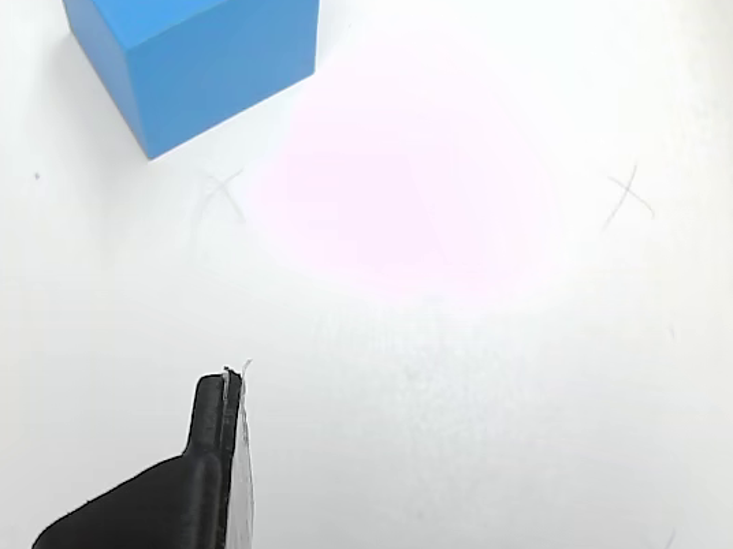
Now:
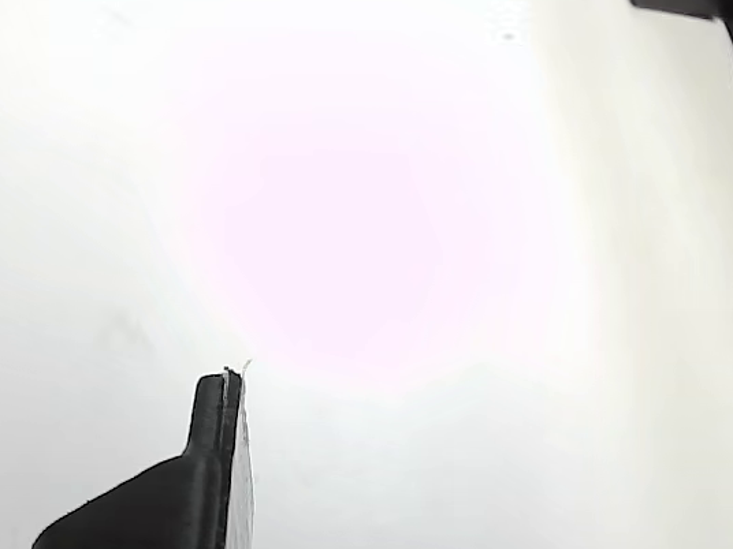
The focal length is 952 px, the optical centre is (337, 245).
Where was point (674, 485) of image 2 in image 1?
out of view
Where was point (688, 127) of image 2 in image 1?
out of view
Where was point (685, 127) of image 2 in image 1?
out of view
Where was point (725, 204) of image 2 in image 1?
out of view
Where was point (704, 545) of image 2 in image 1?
out of view
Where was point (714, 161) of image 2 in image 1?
out of view
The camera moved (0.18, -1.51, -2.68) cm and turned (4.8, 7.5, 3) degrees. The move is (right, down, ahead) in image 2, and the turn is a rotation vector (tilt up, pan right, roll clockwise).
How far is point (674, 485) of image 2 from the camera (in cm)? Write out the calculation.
Same point in image 1: out of view, so can't triangulate
Estimated depth ≈ 23.0 cm
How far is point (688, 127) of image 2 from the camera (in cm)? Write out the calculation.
Same point in image 1: out of view, so can't triangulate
Estimated depth ≈ 28.2 cm
